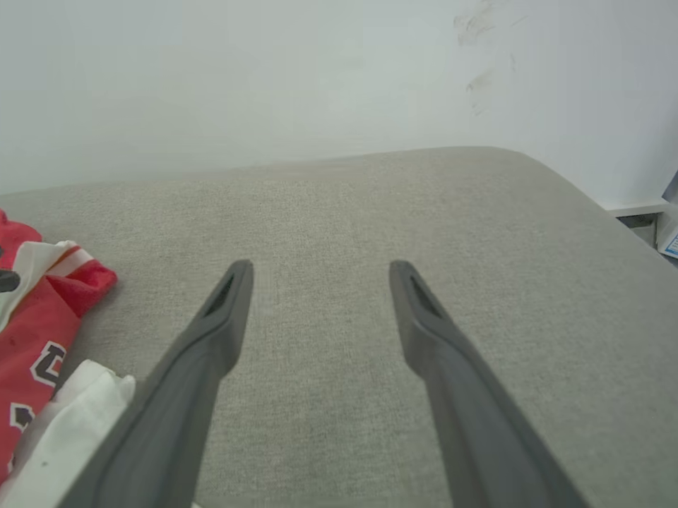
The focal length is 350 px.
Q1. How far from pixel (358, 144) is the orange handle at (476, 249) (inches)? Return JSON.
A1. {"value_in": null}

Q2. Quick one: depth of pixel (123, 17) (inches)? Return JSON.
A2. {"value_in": 17.3}

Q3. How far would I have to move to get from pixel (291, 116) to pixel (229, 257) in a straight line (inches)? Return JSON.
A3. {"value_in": 14.7}

